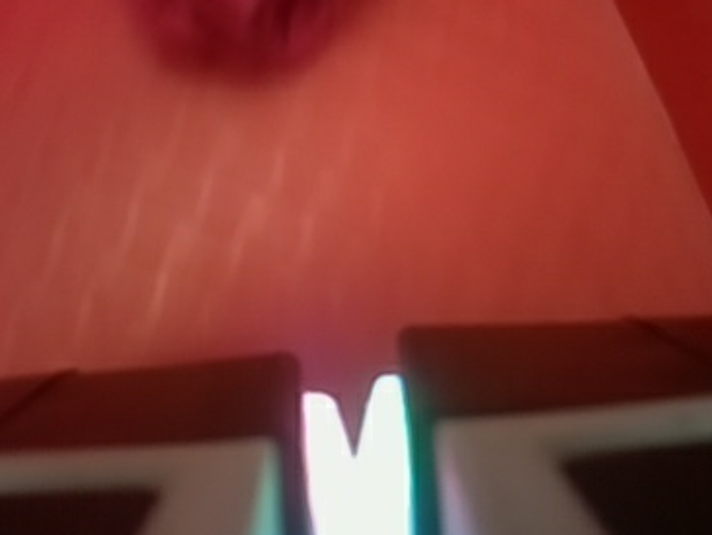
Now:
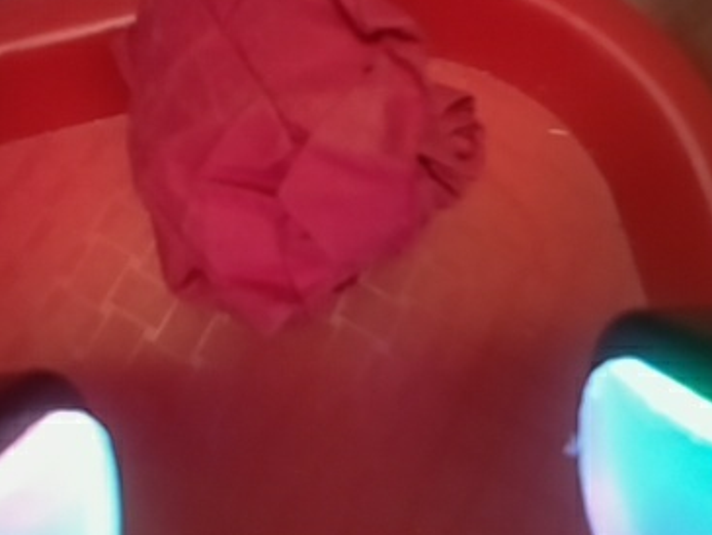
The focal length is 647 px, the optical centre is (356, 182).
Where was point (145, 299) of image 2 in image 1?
[116, 74]
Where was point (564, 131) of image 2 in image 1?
out of view
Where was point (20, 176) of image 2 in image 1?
out of view
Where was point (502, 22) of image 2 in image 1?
out of view
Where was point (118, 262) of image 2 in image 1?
[84, 40]
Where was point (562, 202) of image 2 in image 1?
out of view
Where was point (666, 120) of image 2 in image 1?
out of view
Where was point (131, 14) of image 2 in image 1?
out of view
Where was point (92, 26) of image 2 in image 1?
out of view
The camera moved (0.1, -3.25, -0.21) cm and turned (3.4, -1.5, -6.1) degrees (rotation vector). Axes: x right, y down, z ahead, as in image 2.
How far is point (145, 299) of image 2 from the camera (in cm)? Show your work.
In image 1: (116, 74)
Lens distortion: small
Without the rotation = (116, 74) rotated by (-3.4, 1.5, 6.1) degrees = (148, 90)
Parallax in y = 90 - 299 = -209 px
Pixels from centre = 90 - 182 = -92 px
Depth = (focal length × move down - pixels from centre × move ahead) / parallax = (647 × (-3.25) - (-92) × (-0.21)) / (-209) = (-2102.75 - 19.32) / (-209) = -2122.07 / (-209) = 10.2 cm
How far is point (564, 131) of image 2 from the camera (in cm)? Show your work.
In image 1: out of view, so can't triangulate
Depth by eye ≈ 11.3 cm
